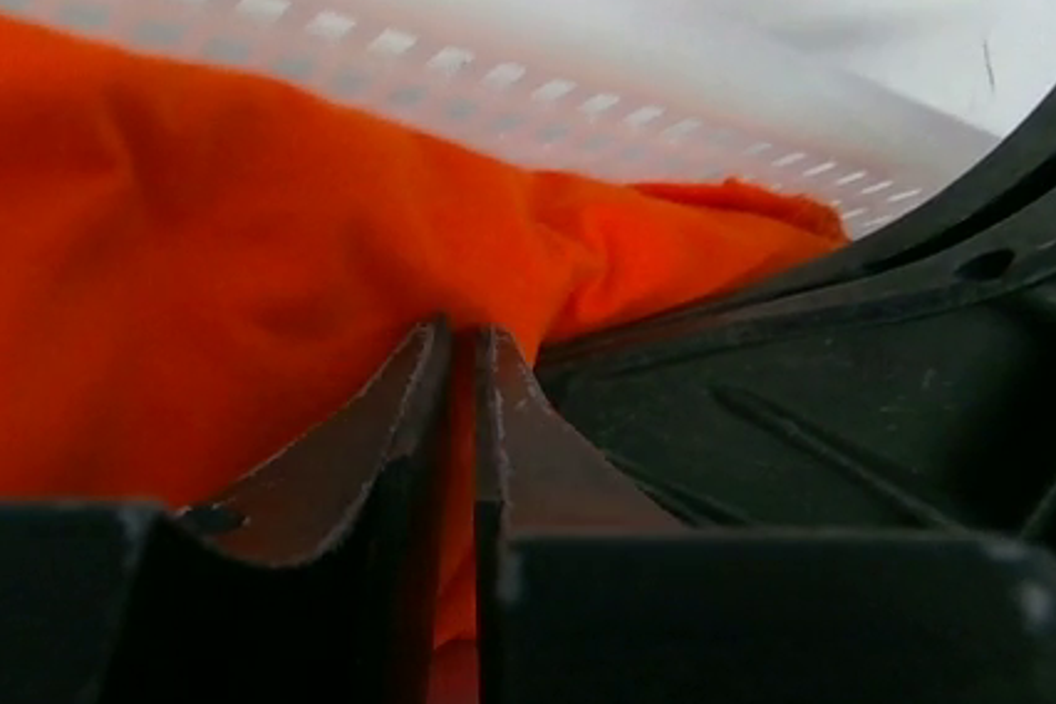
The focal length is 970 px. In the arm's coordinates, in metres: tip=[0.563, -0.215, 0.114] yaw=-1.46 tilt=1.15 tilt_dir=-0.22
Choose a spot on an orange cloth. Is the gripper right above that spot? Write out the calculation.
Orange cloth: at (28, 261)
Where the gripper would land: (244, 355)
Error right in the image ≈ -0.060 m
Error up in the image ≈ 0.009 m
Image right, in the arm's axes = (cos(yaw), sin(yaw)) = (cos(-1.46), sin(-1.46)) = (0.111, -0.994)
Image up, in the arm's axes = (-sin(yaw), cos(yaw)) = (0.994, 0.111)
Move = error right × image right + error up × image up = -0.060 × (0.111, -0.994) + 0.009 × (0.994, 0.111) = (0.002, 0.061) m
Goal = tip + move = (0.563, -0.215) + (0.002, 0.061) = (0.565, -0.154) m
Length of the move = √(0.002² + 0.061²) = 0.061 m
Lined up (within 0.02 m)? 0.061 ≥ 0.02, so no
